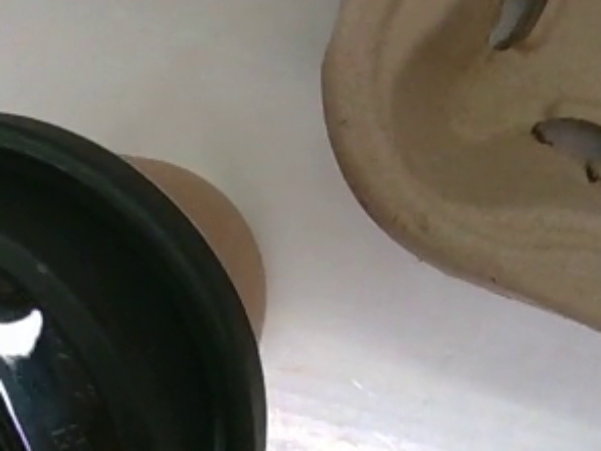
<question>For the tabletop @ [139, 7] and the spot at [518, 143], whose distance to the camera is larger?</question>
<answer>I'd go with the tabletop @ [139, 7].</answer>
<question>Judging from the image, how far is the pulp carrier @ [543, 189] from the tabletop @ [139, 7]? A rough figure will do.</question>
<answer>My estimate is 107 millimeters.</answer>
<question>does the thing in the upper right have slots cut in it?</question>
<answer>yes, there are curved slots in it.</answer>
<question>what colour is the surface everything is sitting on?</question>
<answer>white or off-white</answer>
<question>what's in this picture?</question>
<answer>a close-up of a pale surface with a dark, shiny round object on the left and part of a brown molded carrier with slots at the upper right.</answer>
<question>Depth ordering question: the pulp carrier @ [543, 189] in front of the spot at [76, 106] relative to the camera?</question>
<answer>yes</answer>
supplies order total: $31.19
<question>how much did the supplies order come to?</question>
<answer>$31.19</answer>
